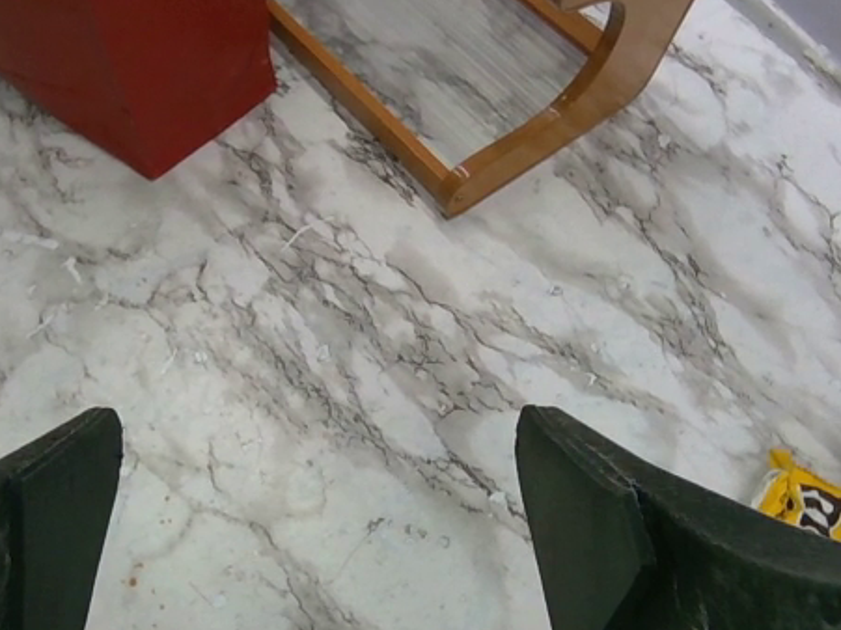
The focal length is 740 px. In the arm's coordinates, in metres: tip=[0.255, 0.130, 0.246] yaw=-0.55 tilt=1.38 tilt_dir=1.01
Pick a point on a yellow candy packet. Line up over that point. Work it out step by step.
Yellow candy packet: pixel (793, 494)
Where the gripper would land: (306, 597)
Offset right in the picture ≈ 0.248 m
Offset up in the picture ≈ 0.044 m
Picture right, in the arm's axes = (cos(yaw), sin(yaw)) = (cos(-0.55), sin(-0.55)) = (0.853, -0.523)
Picture up, in the arm's axes = (-sin(yaw), cos(yaw)) = (0.523, 0.853)
Move = offset right × picture right + offset up × picture up = 0.248 × (0.853, -0.523) + 0.044 × (0.523, 0.853) = (0.235, -0.092) m
Goal = tip + move = (0.255, 0.130) + (0.235, -0.092) = (0.490, 0.038) m
Distance to move = √(0.235² + (-0.092)²) = 0.252 m
Lined up to begin with (within 0.02 m)? 0.252 ≥ 0.02, so no
